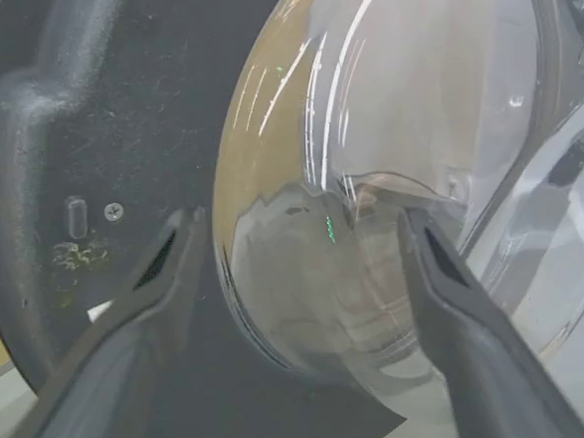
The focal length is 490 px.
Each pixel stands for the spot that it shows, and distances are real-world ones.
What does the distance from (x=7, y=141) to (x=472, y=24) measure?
208 millimetres

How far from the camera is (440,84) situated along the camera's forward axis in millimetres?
228

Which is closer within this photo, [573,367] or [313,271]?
[313,271]

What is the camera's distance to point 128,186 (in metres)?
0.207

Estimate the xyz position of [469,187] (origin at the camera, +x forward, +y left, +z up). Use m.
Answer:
(0.244, -0.089, 0.016)

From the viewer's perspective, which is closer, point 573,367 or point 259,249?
point 259,249

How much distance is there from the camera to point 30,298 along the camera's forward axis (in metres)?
0.202

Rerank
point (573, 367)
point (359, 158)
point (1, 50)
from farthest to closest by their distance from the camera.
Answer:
point (573, 367), point (359, 158), point (1, 50)

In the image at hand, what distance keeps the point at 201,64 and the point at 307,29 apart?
49 millimetres

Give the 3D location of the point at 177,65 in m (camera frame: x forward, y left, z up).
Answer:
(0.201, 0.048, 0.064)

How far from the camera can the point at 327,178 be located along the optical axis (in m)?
0.219

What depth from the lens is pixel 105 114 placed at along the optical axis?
19.2 centimetres

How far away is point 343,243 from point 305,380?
11.8cm

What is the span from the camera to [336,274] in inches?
9.27

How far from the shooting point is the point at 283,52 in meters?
0.215

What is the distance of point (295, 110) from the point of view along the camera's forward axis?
0.708 feet

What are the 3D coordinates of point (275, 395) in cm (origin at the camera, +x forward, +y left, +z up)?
(29.9, 1.0, -10.6)

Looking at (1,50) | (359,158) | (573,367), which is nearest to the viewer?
(1,50)

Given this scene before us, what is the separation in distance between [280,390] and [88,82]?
0.671ft

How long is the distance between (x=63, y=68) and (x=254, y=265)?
0.397 feet

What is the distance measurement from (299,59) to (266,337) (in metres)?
0.148

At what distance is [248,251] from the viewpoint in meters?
0.241

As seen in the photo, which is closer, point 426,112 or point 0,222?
point 0,222
